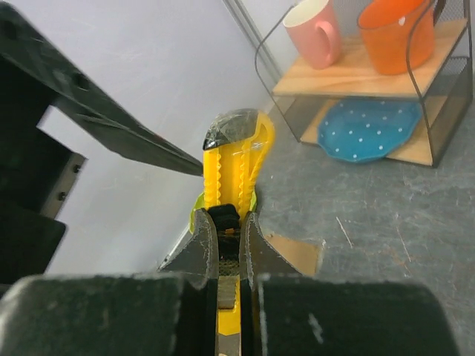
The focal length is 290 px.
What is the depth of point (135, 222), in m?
0.743
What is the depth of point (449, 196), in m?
0.451
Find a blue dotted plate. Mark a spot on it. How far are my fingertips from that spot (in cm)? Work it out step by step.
Where the fingertips would meet: pixel (232, 219), depth ≈ 14.9 cm
Blue dotted plate: pixel (369, 129), depth ≈ 58.0 cm
Forward = object depth - fingertip depth = 58.0 - 14.9 = 43.1 cm
Right of the fingertips ≈ 27.1 cm
Down from the fingertips ≈ -12.0 cm
Distance = sqrt(forward^2 + right^2 + down^2) = sqrt(43.1^2 + 27.1^2 + (-12.0)^2) = 52.3 cm
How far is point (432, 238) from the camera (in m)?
0.432
